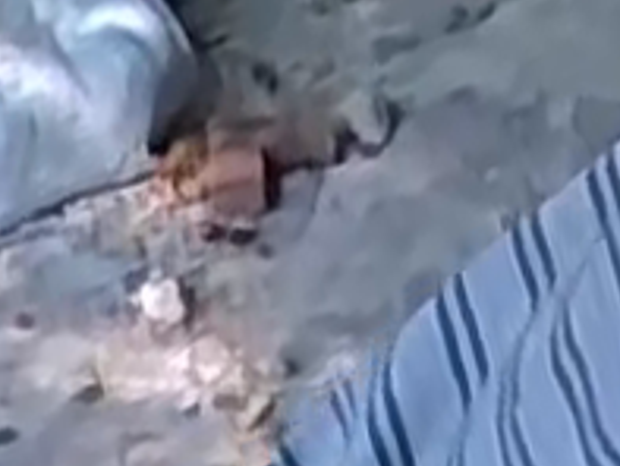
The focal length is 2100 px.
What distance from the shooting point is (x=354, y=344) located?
142.4cm

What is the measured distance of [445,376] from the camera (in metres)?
0.46

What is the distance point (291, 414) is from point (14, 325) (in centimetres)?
21.5

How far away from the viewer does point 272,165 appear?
1.52 meters

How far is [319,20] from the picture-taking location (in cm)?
168.7

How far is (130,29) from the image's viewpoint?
1534 millimetres

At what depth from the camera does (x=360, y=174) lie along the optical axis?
1.52m

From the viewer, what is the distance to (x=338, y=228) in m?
1.50

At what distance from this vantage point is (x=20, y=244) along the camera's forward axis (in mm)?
1508

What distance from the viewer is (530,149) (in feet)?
5.08

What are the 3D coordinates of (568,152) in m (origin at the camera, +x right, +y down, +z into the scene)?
(0.190, -0.059, 1.552)

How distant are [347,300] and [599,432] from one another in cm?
104.0

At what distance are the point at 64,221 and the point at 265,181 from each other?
14.8 cm

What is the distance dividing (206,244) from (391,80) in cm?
21.1

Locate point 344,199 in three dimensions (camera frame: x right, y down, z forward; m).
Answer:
(0.025, -0.024, 1.511)

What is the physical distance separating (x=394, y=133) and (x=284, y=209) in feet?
0.35

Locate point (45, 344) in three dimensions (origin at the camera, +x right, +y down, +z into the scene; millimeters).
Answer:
(-180, 76, 1435)
